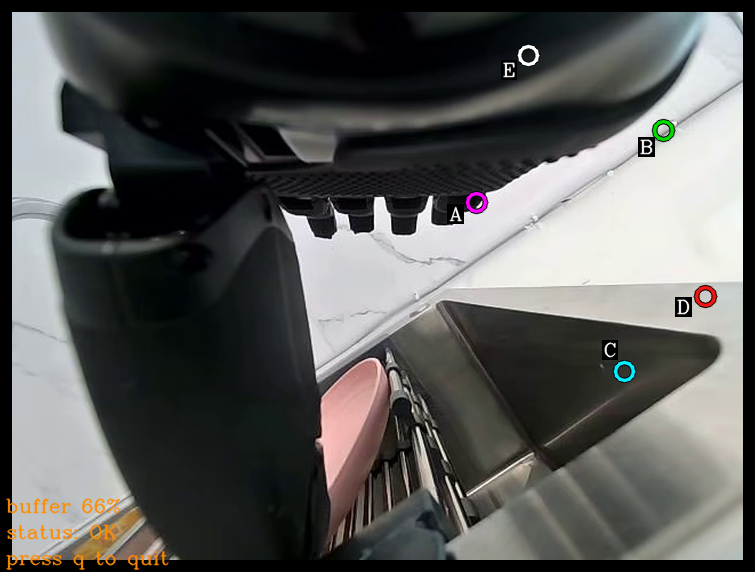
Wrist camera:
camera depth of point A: 11 centimeters
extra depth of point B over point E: 48 centimeters
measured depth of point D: 9 centimeters
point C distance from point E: 11 centimeters
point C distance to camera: 11 centimeters
